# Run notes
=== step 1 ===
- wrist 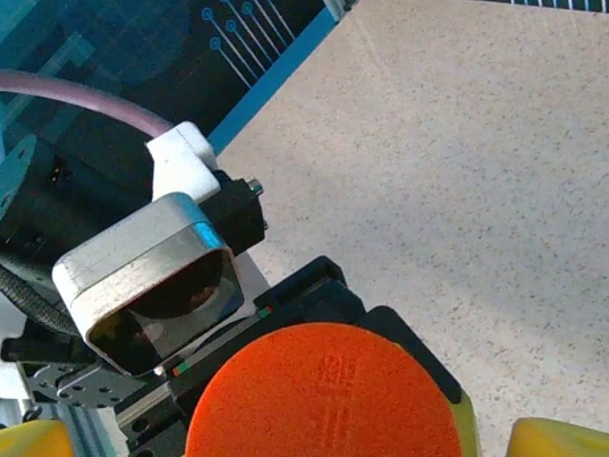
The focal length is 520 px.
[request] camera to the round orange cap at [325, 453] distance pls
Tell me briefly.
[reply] Estimated at 0.085m.
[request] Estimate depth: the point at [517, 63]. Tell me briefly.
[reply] That's 0.582m.
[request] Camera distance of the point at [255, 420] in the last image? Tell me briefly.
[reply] 0.089m or so.
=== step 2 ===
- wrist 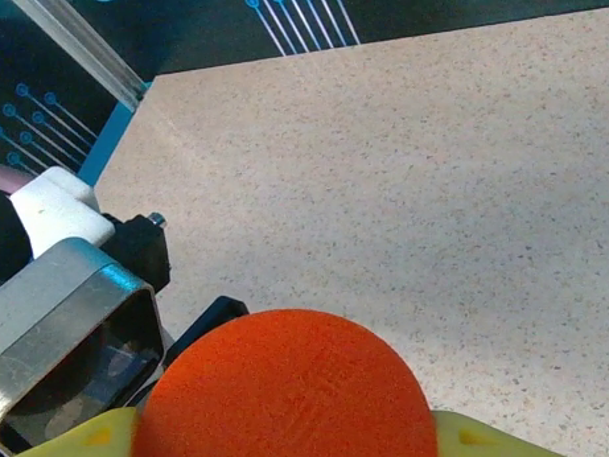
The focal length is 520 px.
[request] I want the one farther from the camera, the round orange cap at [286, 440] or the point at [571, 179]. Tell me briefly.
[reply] I'd go with the point at [571, 179].
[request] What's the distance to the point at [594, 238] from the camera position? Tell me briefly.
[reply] Around 0.389m.
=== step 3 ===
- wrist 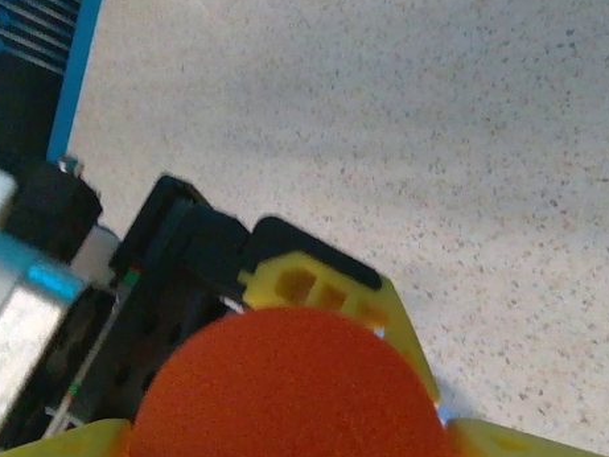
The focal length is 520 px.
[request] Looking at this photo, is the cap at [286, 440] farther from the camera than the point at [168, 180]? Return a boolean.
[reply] False
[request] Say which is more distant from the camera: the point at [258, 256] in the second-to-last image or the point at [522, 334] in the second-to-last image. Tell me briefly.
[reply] The point at [258, 256] in the second-to-last image, it's more distant.
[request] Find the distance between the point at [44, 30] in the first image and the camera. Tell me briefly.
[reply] The camera is 0.655m from the point at [44, 30] in the first image.
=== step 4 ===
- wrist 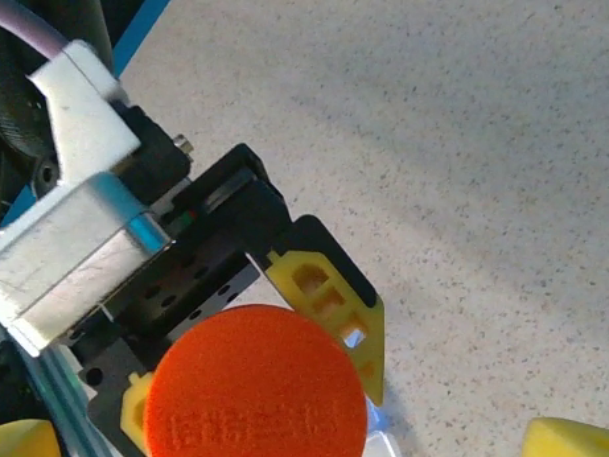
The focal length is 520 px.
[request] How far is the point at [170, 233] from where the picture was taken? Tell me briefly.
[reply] The point at [170, 233] sits about 0.178m away.
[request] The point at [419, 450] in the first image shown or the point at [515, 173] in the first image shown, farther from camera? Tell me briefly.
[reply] The point at [515, 173] in the first image shown.
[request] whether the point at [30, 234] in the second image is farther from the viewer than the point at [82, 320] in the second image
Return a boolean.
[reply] True
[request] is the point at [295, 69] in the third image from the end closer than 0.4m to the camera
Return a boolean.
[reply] False
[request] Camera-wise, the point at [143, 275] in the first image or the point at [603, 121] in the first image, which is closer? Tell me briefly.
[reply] The point at [143, 275] in the first image.
